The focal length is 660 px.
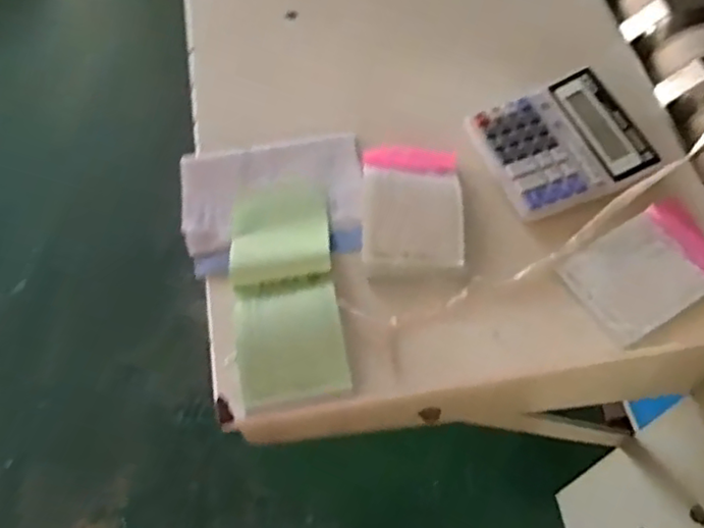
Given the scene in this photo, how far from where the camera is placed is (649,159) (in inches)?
28.14

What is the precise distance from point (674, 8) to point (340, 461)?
105.2 centimetres

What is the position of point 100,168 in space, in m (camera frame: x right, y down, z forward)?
(-0.714, -0.270, 1.842)

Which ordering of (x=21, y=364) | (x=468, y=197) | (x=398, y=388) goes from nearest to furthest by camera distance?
(x=398, y=388), (x=468, y=197), (x=21, y=364)

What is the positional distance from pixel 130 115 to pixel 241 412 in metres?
1.542

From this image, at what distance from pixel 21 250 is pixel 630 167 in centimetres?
156.5

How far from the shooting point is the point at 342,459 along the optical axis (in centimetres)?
143.1

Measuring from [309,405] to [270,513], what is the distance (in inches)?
35.32

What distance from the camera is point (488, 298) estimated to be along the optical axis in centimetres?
67.2

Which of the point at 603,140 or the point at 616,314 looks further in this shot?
the point at 603,140

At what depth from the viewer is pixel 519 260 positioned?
0.684 metres

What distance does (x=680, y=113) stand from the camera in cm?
79.5

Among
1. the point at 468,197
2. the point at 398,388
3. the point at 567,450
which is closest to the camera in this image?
the point at 398,388

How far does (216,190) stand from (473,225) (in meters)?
0.296

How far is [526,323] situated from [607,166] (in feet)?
0.675

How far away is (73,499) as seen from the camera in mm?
1418

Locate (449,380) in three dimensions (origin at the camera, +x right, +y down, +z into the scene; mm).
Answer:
(96, 115, 651)

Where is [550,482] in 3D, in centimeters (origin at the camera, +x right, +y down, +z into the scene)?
(40.6, 44.7, 135.5)

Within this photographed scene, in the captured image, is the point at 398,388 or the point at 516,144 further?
the point at 516,144

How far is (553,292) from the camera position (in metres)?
0.669

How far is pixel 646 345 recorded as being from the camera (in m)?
0.633

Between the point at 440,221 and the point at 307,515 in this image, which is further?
the point at 307,515

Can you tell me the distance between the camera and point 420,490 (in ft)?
4.587
